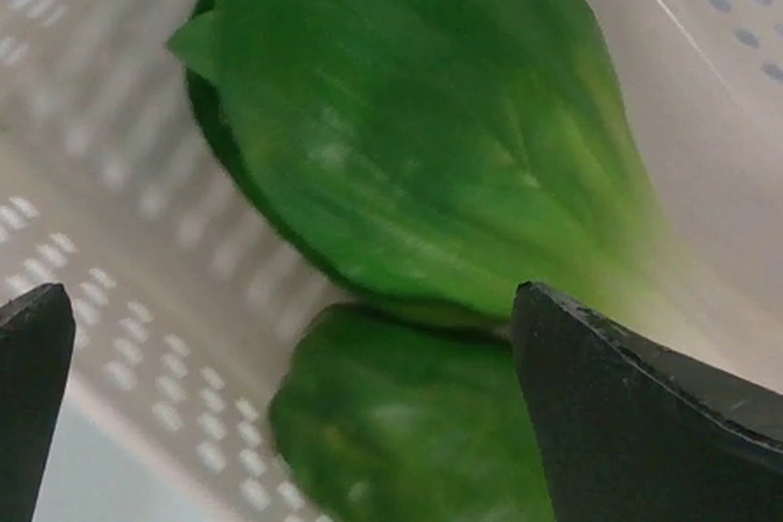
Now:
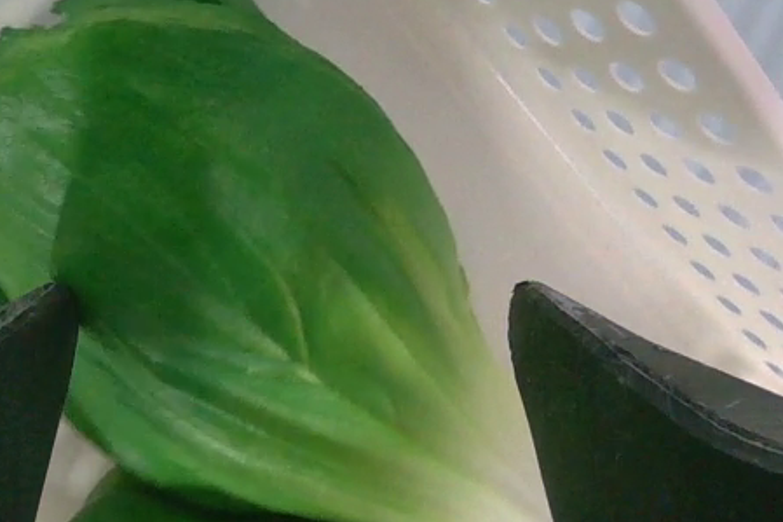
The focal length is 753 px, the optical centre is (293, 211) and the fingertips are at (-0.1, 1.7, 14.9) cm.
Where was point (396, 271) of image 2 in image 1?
[588, 100]
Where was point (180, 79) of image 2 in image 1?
out of view
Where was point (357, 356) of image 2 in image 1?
[564, 166]
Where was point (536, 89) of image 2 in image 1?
out of view
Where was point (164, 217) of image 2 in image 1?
[422, 47]
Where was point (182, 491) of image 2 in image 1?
[404, 300]
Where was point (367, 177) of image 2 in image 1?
[565, 22]
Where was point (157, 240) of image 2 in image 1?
[416, 67]
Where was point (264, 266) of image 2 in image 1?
[496, 89]
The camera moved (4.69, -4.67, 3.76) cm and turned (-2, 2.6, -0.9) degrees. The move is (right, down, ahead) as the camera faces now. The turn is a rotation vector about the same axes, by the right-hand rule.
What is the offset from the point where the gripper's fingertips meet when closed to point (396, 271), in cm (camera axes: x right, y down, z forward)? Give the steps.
Match in image 1: (588, 100)
Lens distortion: small
With the camera's turn undone = (588, 100) rotated by (2, -2.6, 0.9) degrees = (553, 79)
Disparity in y = 79 - 271 = -192 px
Pixels from centre = 79 - 211 = -132 px
Depth = (focal length * move down - pixels from centre * move ahead) / disparity = (753 * (-4.67) - (-132) * 3.76) / (-192) = (-3516.51 - (-496.32)) / (-192) = -3020.19 / (-192) = 15.7 cm
Right of the camera = (x - centre x) * depth / focal length = (396 - 293) * 15.7 / 753 = 2.1 cm
Down from the camera = (y - centre y) * depth / focal length = (271 - 211) * 15.7 / 753 = 1.3 cm
From the fingertips = (right, down, depth) - fingertips = (2.1, 1.3, 15.7) - (-0.1, 1.7, 14.9) = (2.2, -0.4, 0.8) cm
Between the fingers? maybe
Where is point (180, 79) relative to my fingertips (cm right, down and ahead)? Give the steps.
Match in image 1: out of view, so can't triangulate
Depth: about 13.8 cm
Right of the camera = (x - centre x) * depth / focal length = (180 - 293) * 13.8 / 753 = -2.1 cm
Down from the camera = (y - centre y) * depth / focal length = (79 - 211) * 13.8 / 753 = -2.4 cm
From the fingertips = (right, down, depth) - fingertips = (-2.1, -2.4, 13.8) - (-0.1, 1.7, 14.9) = (-2.0, -4.1, -1.1) cm
Between the fingers? no
